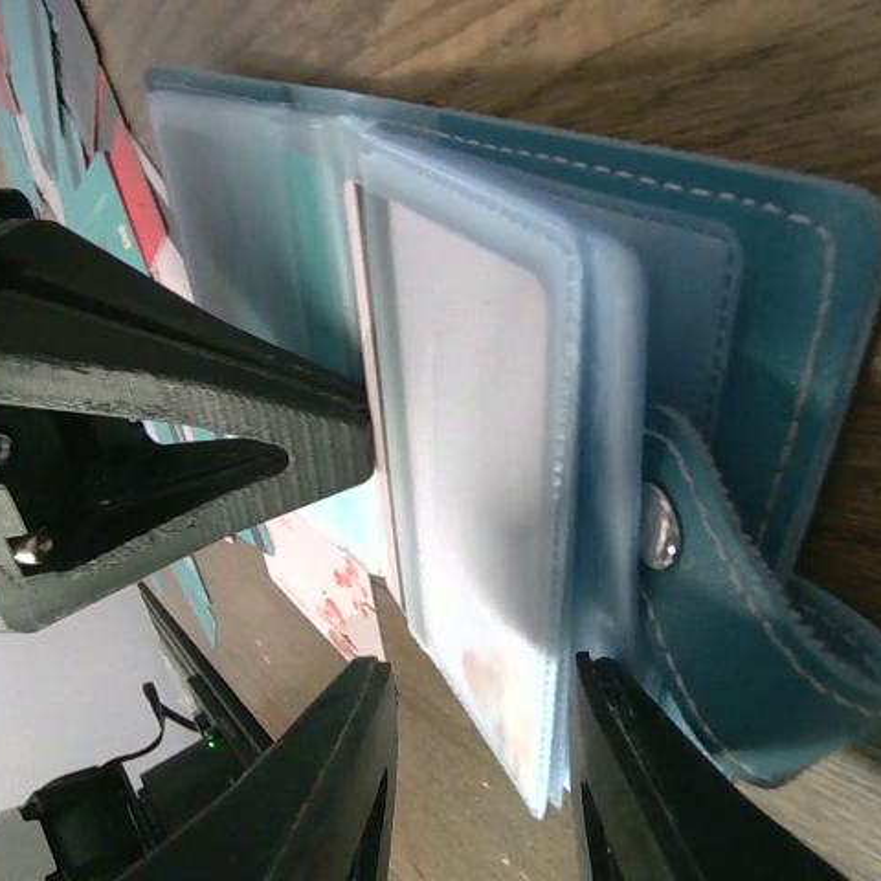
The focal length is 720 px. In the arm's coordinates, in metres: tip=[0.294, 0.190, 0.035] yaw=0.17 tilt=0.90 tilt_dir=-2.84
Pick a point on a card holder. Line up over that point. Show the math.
Card holder: at (705, 289)
Where the gripper would land: (524, 672)
Gap right in the image ≈ 0.009 m
Gap up in the image ≈ 0.055 m
Image right, in the arm's axes = (cos(yaw), sin(yaw)) = (cos(0.17), sin(0.17)) = (0.986, 0.169)
Image up, in the arm's axes = (-sin(yaw), cos(yaw)) = (-0.169, 0.986)
Move = gap right * image right + gap up * image up = 0.009 * (0.986, 0.169) + 0.055 * (-0.169, 0.986) = (0.000, 0.056) m
Goal = tip + move = (0.294, 0.190) + (0.000, 0.056) = (0.294, 0.246) m
Length of the move = sqrt(0.000^2 + 0.056^2) = 0.056 m
Already lined up (within 0.02 m)? 0.056 >= 0.02, so no
